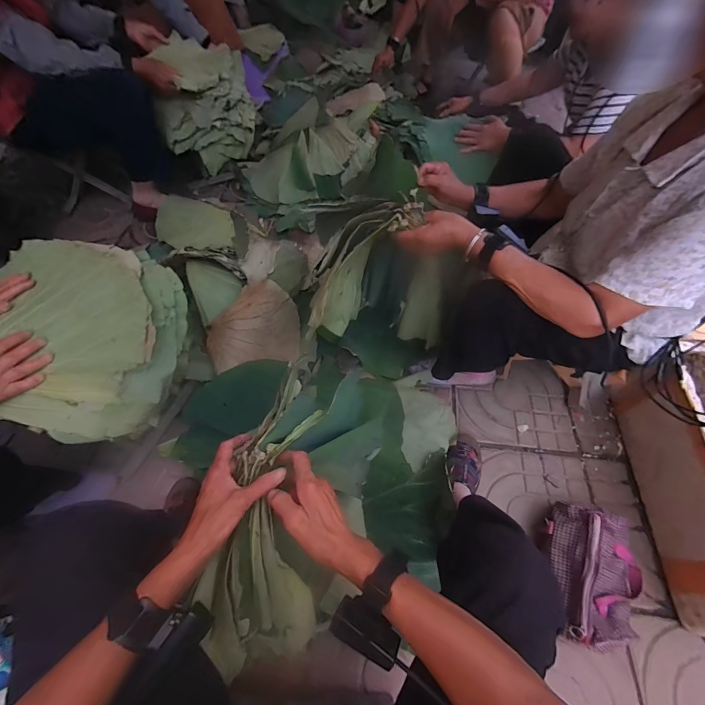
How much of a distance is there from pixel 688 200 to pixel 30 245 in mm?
1159

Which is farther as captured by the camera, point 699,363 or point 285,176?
point 285,176

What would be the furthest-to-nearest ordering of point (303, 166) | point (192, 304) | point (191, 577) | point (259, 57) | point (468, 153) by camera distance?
1. point (259, 57)
2. point (303, 166)
3. point (468, 153)
4. point (192, 304)
5. point (191, 577)

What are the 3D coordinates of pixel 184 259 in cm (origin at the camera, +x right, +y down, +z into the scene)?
(-47.6, -26.3, 94.2)

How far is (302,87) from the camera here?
1802 mm

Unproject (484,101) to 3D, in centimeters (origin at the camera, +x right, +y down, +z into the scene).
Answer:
(50.3, -96.0, 126.8)

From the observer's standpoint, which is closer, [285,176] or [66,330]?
[66,330]

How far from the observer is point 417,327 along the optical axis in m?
0.80

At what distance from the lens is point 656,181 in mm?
475

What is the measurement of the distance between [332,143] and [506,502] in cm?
134.4

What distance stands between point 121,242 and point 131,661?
1.43m

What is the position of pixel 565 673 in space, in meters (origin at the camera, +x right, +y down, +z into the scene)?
(0.411, 0.620, 0.643)

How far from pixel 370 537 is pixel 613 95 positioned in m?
1.24

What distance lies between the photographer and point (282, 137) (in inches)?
55.23

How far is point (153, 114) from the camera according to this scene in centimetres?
114.6

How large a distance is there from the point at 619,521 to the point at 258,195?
4.894 ft

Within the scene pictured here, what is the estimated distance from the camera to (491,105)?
1266 mm

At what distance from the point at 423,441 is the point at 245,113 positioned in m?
1.25

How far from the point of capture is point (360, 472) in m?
0.61

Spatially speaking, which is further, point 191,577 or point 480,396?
point 480,396

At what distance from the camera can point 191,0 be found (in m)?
1.33

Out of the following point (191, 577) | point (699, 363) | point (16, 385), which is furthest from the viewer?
point (699, 363)

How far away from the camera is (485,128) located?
105.4cm
